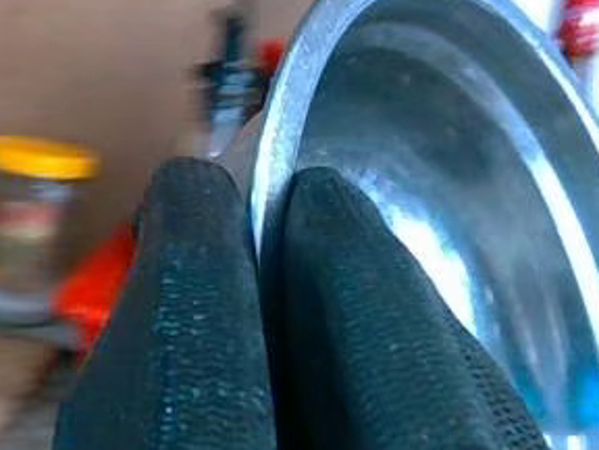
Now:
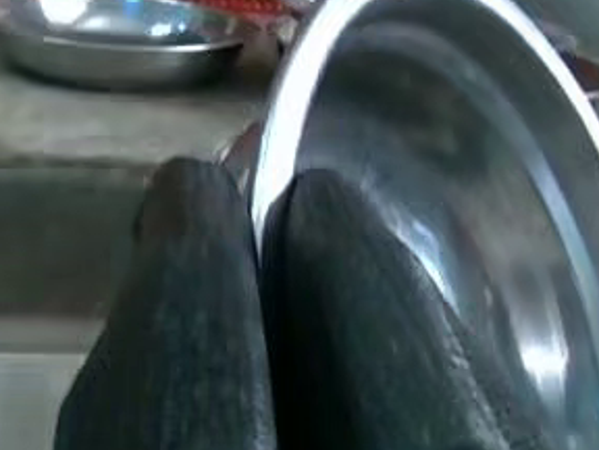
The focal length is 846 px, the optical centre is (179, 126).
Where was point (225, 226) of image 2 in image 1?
on the gripper
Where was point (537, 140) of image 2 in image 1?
moved
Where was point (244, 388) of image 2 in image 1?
on the gripper
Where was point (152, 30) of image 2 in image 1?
out of view
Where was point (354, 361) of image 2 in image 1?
on the gripper
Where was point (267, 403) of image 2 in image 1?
on the gripper
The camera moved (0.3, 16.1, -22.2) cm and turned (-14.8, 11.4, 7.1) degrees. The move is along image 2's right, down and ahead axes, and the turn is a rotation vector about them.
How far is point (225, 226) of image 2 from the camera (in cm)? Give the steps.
In image 1: it moves with the camera, so can't triangulate
Estimated depth ≈ 7.8 cm
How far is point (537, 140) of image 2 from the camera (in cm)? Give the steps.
In image 1: it moved, so can't triangulate
Estimated depth ≈ 18.8 cm
